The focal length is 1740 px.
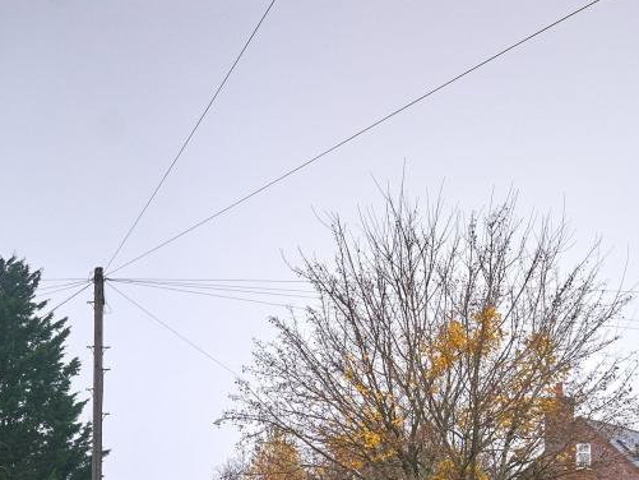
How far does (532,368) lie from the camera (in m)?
31.3

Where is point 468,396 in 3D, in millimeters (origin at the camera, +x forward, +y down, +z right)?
(31460, 2736, 2486)

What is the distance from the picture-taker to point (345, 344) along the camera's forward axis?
32.2 m

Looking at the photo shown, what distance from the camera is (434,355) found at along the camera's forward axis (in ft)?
102

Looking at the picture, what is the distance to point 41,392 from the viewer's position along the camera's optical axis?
44.1 meters

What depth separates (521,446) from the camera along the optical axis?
3206 centimetres

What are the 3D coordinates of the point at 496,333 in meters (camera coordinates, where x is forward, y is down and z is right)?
(31.23, 1.63, 2.92)

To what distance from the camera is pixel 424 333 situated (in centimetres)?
3163

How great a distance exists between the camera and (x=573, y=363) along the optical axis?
31.7m

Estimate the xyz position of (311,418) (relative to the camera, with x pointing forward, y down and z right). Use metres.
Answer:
(32.29, 3.24, -0.19)

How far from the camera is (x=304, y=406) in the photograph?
32683 millimetres

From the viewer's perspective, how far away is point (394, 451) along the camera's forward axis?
102ft
